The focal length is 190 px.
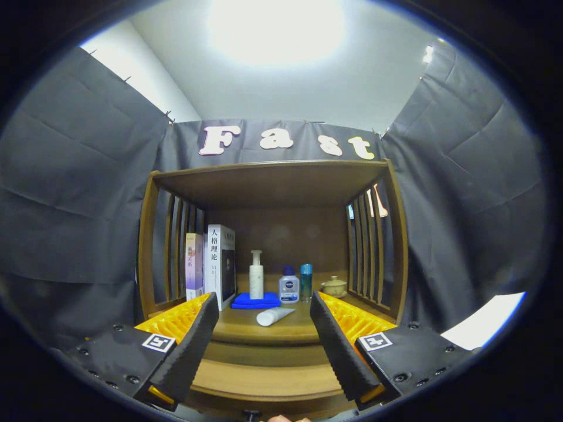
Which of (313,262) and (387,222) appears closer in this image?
(313,262)

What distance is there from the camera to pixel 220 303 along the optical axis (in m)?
0.412

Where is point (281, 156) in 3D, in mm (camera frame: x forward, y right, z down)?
(1218, 2, -409)

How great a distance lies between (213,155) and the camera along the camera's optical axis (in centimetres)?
115.4

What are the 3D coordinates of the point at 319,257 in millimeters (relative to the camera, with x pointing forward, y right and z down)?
(643, 134, 184)

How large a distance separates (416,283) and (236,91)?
304.2 centimetres

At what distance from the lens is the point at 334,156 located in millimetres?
1297

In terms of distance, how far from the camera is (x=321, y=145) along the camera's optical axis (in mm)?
1321

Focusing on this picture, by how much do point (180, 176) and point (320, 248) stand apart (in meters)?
0.512

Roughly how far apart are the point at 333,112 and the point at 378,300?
115.32 inches

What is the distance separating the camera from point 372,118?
243.2 cm

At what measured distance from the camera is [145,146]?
3.205 ft

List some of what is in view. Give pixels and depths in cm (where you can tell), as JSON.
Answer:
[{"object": "white tube", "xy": [273, 316], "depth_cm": 33.7}, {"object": "countertop", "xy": [239, 332], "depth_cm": 29.5}, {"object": "small dark knob", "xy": [251, 414]}, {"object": "small white bottle", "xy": [288, 286], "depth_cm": 51.4}, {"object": "folded blue cloth", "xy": [247, 303], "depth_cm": 45.2}, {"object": "wooden cabinet", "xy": [149, 247], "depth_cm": 34.1}]

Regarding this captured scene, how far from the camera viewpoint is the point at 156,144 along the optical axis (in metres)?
1.093

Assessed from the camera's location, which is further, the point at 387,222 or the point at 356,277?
the point at 387,222

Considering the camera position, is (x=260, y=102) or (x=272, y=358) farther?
(x=260, y=102)

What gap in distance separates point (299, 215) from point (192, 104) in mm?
2863

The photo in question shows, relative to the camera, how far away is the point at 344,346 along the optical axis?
6.8 cm
